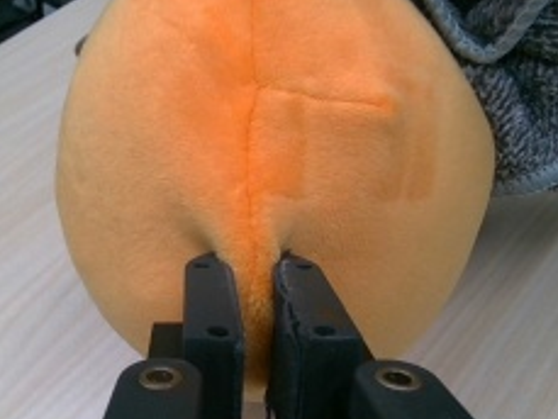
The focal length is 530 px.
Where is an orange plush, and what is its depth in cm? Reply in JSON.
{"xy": [276, 130], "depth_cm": 10.0}
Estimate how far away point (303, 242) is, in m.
0.105
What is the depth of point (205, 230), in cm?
10.1
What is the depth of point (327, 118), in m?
0.117
